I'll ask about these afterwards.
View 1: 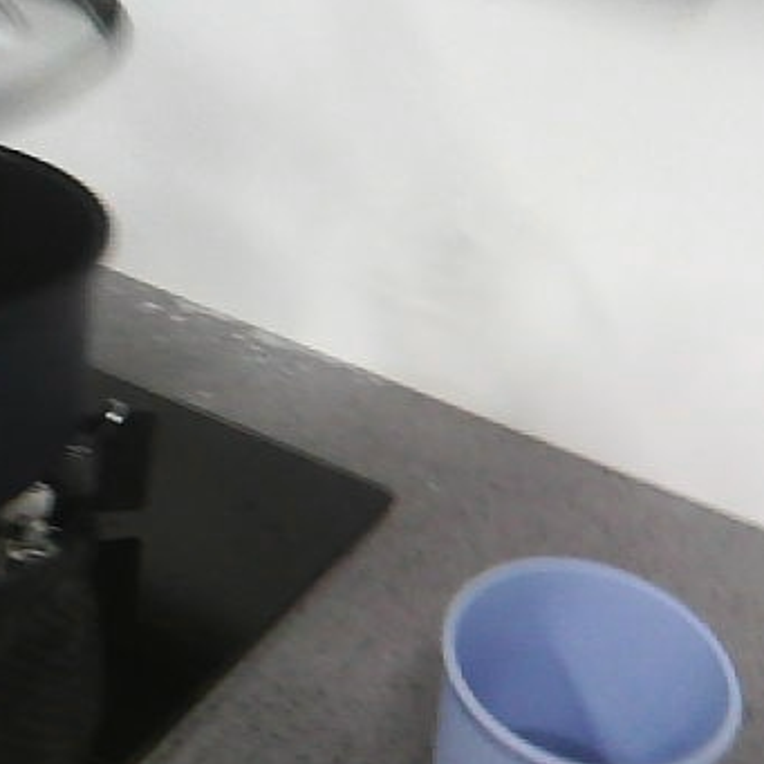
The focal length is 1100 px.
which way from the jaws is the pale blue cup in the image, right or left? right
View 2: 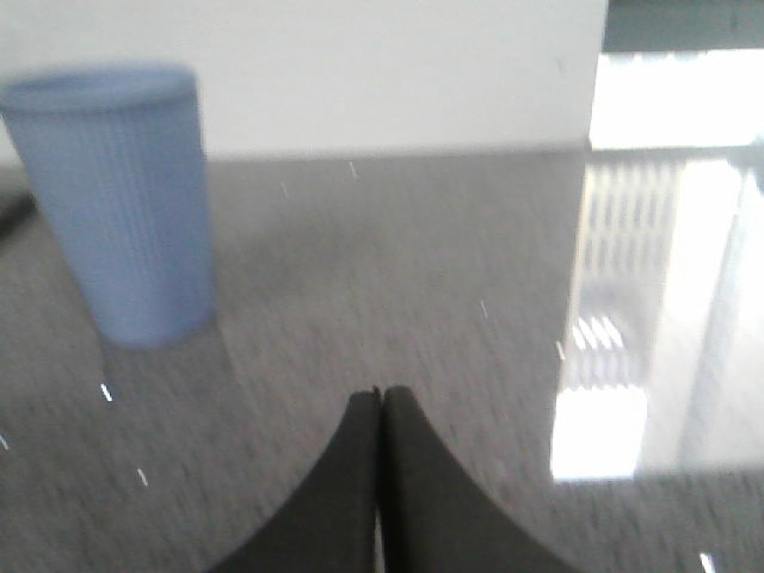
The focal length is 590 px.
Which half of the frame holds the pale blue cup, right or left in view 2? left
